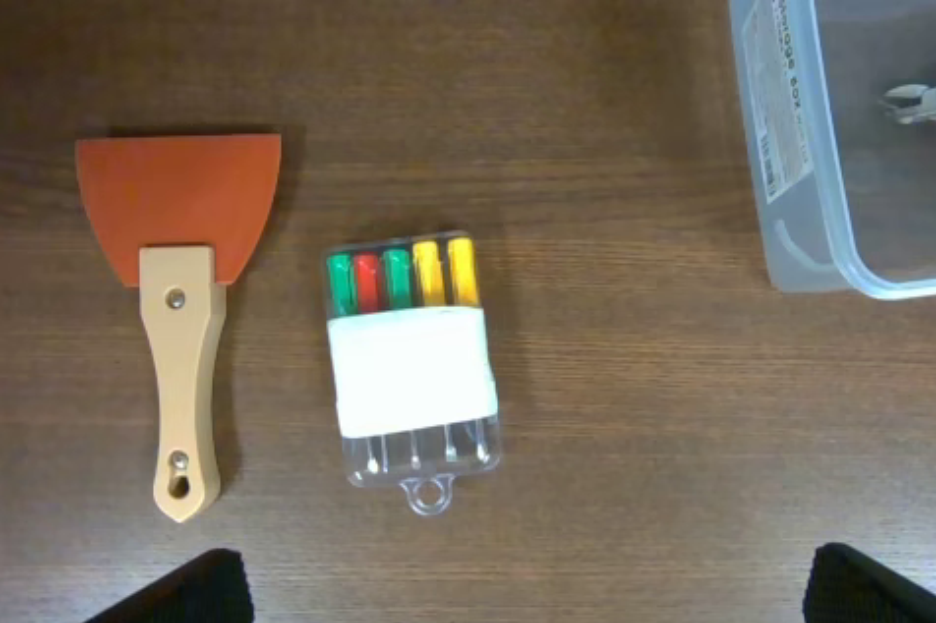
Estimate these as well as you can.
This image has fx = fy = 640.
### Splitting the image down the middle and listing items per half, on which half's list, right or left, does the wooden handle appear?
Left

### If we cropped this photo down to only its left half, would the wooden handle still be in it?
Yes

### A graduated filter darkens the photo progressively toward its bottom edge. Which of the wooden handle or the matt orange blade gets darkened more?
The wooden handle

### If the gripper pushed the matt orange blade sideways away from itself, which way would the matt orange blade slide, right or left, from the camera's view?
Left

